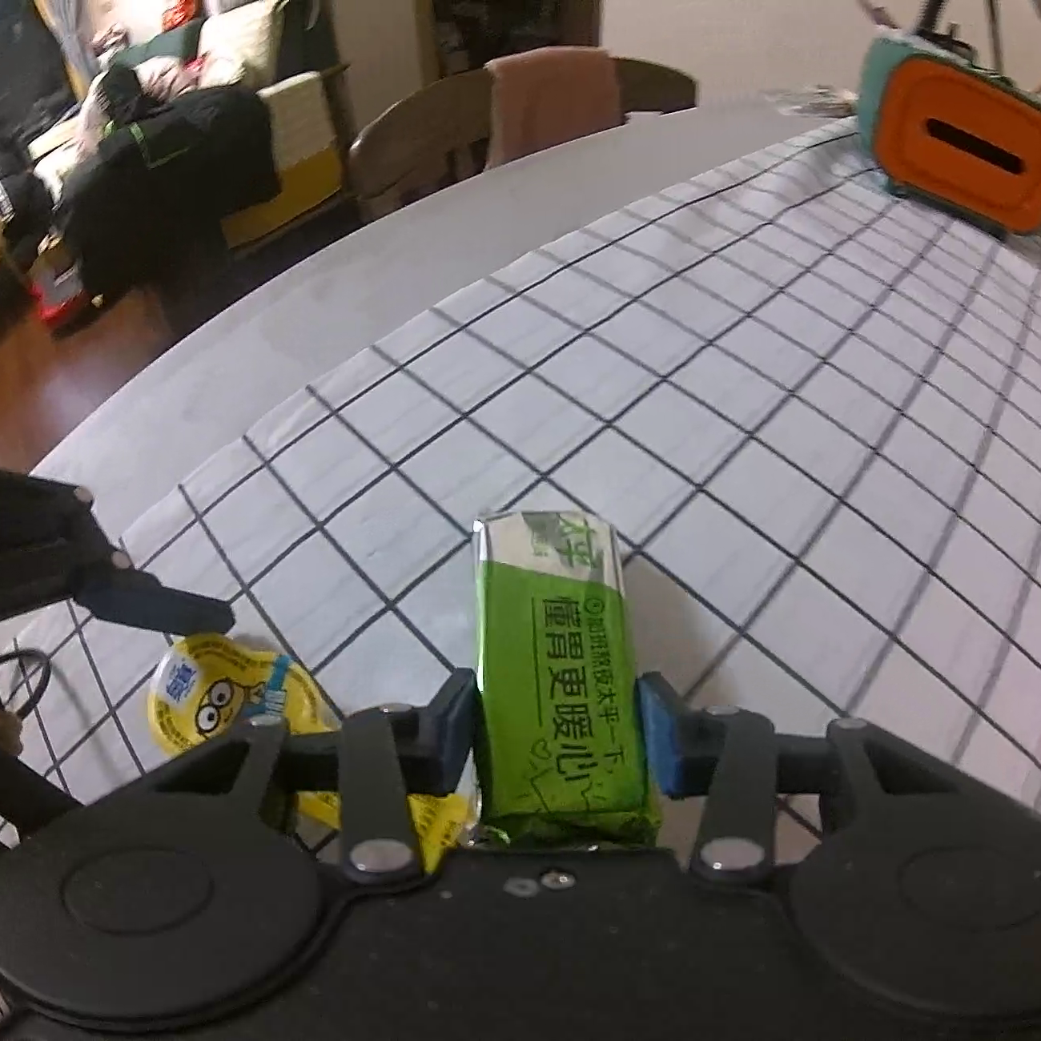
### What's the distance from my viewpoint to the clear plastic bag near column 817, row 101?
That's 53.4 cm.

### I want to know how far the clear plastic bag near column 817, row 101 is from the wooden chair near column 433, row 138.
The distance is about 47.0 cm.

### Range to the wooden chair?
I'd estimate 48.5 cm.

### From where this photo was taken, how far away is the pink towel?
It's roughly 51.4 cm from the lens.

